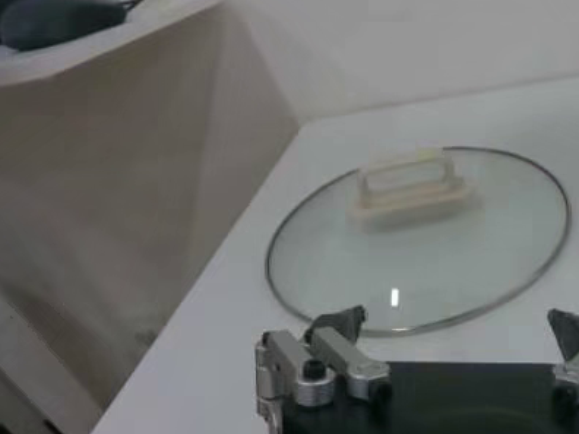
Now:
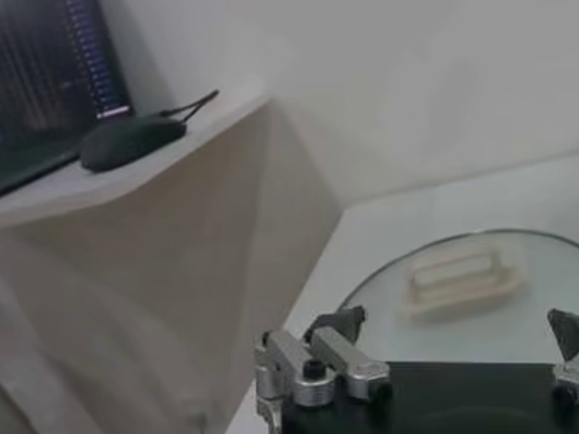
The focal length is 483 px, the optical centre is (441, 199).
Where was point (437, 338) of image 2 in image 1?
[387, 241]
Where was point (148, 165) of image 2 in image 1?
[81, 47]
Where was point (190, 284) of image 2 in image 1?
[137, 197]
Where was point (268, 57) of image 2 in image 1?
out of view
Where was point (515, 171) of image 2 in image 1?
[477, 95]
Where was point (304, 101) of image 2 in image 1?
[261, 5]
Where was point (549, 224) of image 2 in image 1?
[506, 144]
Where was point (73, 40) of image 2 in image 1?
out of view
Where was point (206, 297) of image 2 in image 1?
[154, 211]
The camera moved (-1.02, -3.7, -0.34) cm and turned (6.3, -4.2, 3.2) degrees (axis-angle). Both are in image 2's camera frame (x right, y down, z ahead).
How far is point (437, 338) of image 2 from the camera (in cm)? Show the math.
In image 1: (387, 241)
Lens distortion: small
Corrected for the turn = (387, 241) rotated by (-6.3, 4.2, -3.2) degrees = (426, 297)
Disparity in y = 297 - 338 = -41 px
Pixels from centre = 297 - 199 = 98 px
Depth = (focal length * move down - pixels from centre * move ahead) / disparity = (483 * (-3.7) - 98 * (-0.34)) / (-41) = (-1787.1 - (-33.32)) / (-41) = -1753.78 / (-41) = 42.8 cm
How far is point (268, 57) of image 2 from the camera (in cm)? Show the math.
In image 1: out of view, so can't triangulate
Depth: about 67.9 cm
